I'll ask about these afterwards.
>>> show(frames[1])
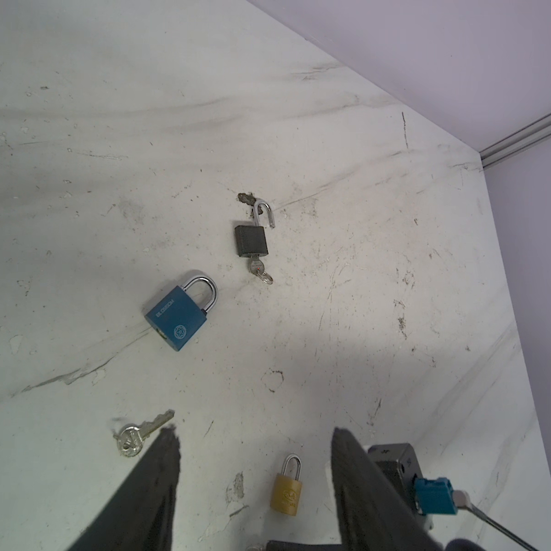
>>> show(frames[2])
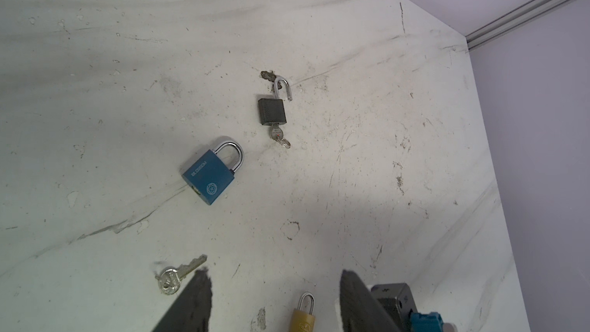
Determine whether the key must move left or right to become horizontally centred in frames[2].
right
